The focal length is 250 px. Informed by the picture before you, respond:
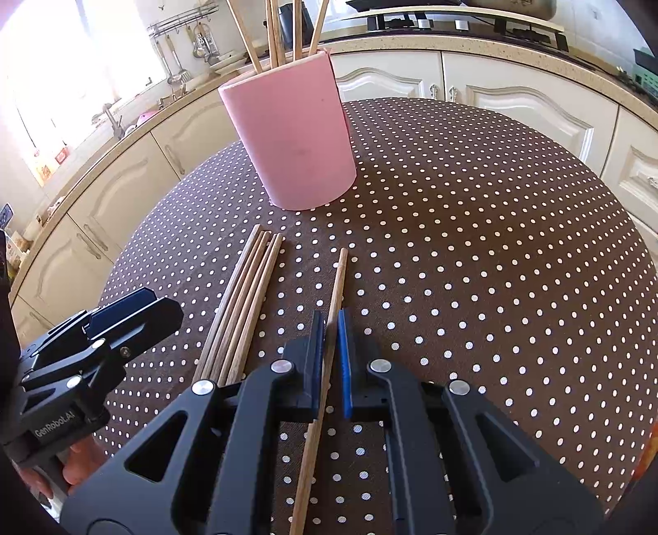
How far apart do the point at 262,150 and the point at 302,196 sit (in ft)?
0.15

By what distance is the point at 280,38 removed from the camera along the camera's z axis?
15.5cm

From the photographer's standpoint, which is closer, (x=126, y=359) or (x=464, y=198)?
(x=126, y=359)

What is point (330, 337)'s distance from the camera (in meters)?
0.13

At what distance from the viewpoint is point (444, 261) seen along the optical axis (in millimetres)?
140

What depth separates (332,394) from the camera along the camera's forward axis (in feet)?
0.36

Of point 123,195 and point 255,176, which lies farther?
point 123,195

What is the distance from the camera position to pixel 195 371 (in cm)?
12.7

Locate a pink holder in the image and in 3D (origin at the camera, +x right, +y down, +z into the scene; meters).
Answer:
(294, 136), at (-0.024, -0.077, 0.153)

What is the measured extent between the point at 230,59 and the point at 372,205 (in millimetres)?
1446

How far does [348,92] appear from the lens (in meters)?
0.63

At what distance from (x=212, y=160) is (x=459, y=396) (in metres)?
0.39

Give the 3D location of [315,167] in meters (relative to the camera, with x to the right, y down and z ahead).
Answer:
(-0.011, -0.062, 0.174)

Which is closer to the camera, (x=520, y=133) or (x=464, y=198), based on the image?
(x=464, y=198)

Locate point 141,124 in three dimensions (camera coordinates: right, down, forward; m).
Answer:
(-0.730, -0.498, 0.677)

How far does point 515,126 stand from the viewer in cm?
21.8

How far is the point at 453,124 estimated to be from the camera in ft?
0.79

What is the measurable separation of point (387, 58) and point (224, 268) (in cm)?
60.0
